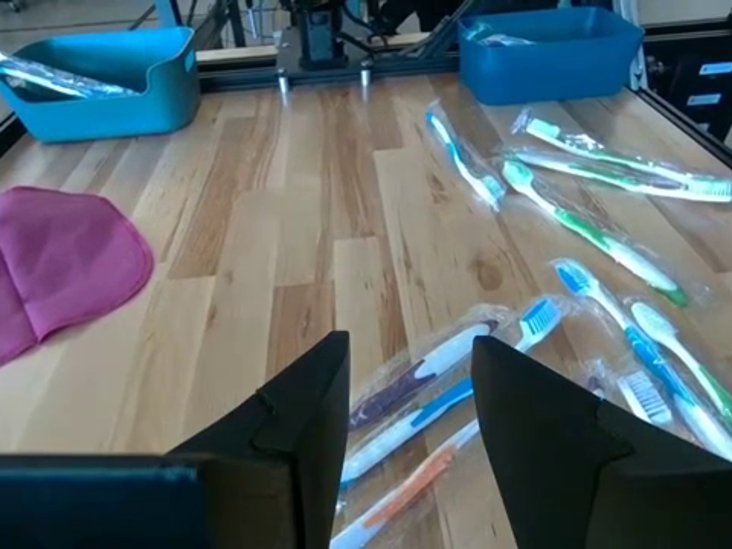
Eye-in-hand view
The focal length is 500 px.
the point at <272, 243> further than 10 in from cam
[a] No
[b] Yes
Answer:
[b]
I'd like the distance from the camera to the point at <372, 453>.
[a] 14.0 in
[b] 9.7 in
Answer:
[b]
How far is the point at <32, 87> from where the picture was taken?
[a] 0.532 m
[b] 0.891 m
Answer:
[a]
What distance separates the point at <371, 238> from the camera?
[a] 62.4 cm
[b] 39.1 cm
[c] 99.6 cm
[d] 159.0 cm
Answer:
[b]
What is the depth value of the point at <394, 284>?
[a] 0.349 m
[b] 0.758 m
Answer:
[a]
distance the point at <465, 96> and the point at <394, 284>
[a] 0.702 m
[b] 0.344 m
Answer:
[b]
